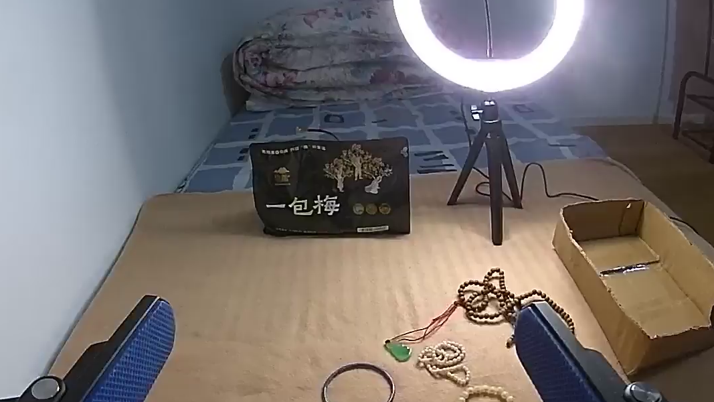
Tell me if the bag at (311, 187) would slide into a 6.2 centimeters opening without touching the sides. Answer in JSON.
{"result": false}
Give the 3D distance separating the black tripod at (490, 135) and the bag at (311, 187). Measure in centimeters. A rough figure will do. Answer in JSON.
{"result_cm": 27}
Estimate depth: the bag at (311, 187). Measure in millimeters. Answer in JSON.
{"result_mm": 610}
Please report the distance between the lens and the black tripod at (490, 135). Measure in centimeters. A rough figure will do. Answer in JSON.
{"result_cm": 57}
